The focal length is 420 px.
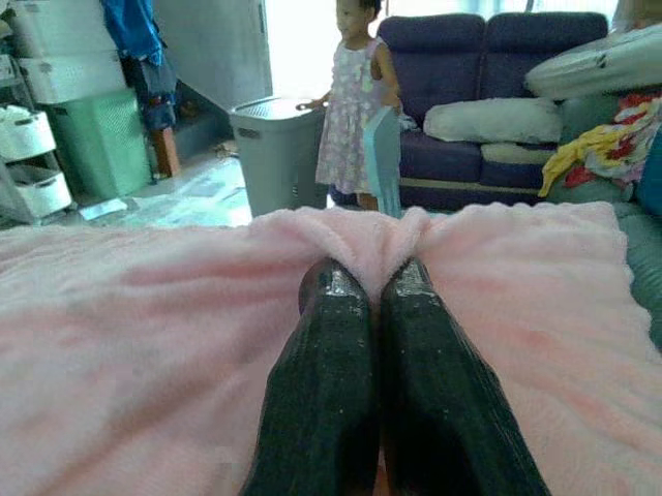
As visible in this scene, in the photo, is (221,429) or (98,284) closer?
(221,429)

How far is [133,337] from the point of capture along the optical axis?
10.4 centimetres

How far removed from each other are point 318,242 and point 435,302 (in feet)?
0.117

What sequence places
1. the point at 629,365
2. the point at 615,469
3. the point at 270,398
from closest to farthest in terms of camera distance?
1. the point at 270,398
2. the point at 615,469
3. the point at 629,365

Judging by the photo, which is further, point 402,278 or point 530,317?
point 530,317

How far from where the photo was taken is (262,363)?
10.1 cm

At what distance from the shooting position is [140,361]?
9.8cm

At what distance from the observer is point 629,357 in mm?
105

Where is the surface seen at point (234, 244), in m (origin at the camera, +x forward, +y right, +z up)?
(0.117, -0.027, -0.001)

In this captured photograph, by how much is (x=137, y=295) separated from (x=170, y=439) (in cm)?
4.3

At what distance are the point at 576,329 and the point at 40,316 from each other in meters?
0.144

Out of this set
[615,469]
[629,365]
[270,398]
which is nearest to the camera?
[270,398]

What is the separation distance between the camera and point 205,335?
0.104 m

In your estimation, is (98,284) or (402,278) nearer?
(402,278)

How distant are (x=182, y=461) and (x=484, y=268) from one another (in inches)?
3.58

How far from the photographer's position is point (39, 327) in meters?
0.112

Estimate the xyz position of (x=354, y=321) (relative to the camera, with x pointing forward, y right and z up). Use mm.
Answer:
(68, 4, -13)

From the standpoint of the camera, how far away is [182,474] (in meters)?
0.079

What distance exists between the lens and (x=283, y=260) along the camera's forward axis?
0.110m

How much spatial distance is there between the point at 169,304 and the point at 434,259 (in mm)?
73

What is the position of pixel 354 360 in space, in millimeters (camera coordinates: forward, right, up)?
(61, 3, -17)

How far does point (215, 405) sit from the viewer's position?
9.1cm
